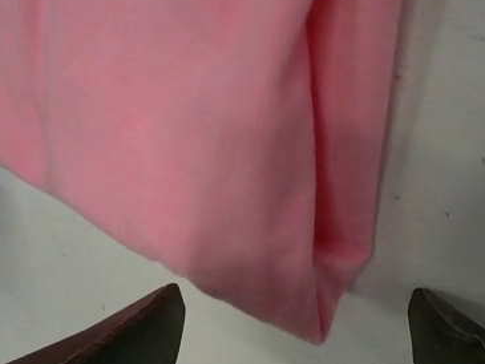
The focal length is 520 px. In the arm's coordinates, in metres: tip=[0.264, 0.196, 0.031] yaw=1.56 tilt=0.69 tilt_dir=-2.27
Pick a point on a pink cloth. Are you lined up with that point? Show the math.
Pink cloth: pixel (180, 75)
Going straight down, the gripper lands at: (295, 300)
Offset right in the picture: about -0.035 m
Offset up in the picture: about 0.060 m
Picture right, in the arm's axes = (cos(yaw), sin(yaw)) = (cos(1.56), sin(1.56)) = (0.011, 1.000)
Picture up, in the arm's axes = (-sin(yaw), cos(yaw)) = (-1.000, 0.011)
Move = offset right * picture right + offset up * picture up = -0.035 * (0.011, 1.000) + 0.060 * (-1.000, 0.011) = (-0.060, -0.034) m
Target = tip + move = (0.264, 0.196) + (-0.060, -0.034) = (0.204, 0.162) m
Distance to move = sqrt((-0.060)^2 + (-0.034)^2) = 0.069 m
Lined up (within 0.02 m)? 0.069 >= 0.02, so no
